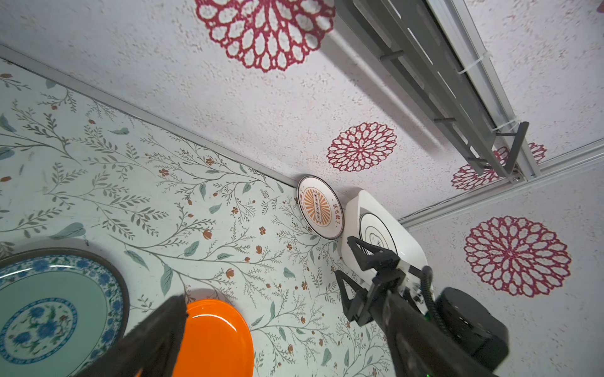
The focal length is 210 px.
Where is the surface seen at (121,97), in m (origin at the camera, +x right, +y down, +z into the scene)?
(-0.307, -0.158, 0.399)

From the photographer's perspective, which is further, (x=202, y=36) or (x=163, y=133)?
(x=163, y=133)

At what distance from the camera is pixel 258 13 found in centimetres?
30.7

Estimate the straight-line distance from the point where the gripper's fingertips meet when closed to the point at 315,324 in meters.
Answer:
0.40

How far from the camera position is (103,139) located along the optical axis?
0.34m

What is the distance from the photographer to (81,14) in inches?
11.77

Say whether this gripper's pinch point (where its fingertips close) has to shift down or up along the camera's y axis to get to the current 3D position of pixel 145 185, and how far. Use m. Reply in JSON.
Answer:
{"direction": "up", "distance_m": 0.054}

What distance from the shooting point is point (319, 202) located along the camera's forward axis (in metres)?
0.60

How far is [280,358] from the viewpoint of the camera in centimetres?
35.7

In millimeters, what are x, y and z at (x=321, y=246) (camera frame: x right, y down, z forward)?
(95, 143, 538)

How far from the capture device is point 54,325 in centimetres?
22.5

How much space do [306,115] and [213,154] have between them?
0.706 feet

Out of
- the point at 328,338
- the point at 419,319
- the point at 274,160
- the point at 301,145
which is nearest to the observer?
the point at 419,319

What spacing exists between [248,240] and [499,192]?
78.4 cm

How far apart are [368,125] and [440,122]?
0.548ft

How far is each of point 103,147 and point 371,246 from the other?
47.2cm

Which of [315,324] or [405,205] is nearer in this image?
[315,324]

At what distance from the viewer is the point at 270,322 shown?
373mm

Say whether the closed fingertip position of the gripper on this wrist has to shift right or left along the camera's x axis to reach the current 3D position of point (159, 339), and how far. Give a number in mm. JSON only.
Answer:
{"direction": "left", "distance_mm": 43}

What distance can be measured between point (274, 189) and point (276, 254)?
0.497 feet

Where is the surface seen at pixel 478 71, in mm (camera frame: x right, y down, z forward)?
(321, -177, 345)

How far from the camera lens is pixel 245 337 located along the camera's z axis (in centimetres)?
32.2

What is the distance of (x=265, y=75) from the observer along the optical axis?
1.251 feet

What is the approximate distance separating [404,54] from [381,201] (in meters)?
0.60

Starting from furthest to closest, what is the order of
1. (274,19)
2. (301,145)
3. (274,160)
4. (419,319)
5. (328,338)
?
(274,160)
(301,145)
(328,338)
(274,19)
(419,319)

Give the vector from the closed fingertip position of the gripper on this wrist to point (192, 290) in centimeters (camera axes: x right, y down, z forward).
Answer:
(-13.9, 9.8, 22.9)

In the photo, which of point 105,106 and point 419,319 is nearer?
point 419,319
